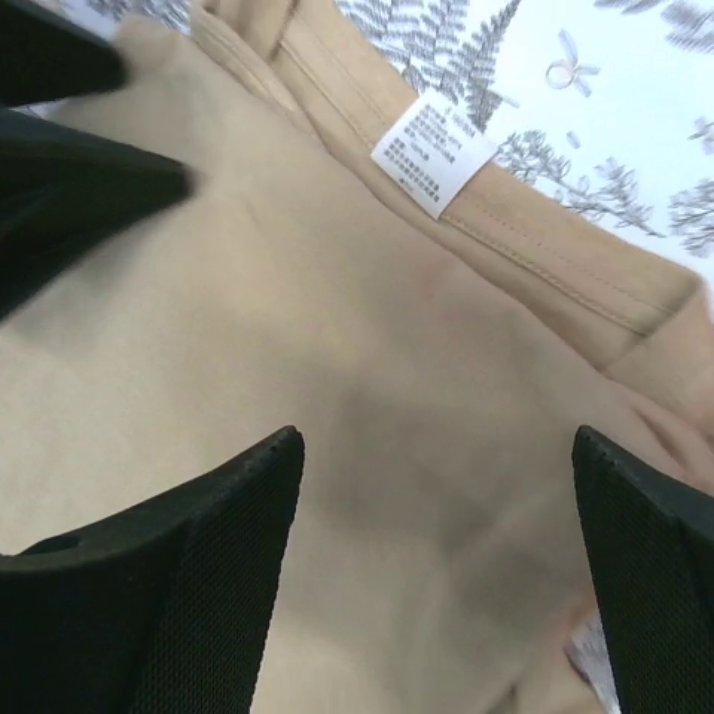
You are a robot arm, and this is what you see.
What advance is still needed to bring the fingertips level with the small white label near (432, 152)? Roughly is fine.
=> 4 in
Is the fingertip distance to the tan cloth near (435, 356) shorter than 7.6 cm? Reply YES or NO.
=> YES
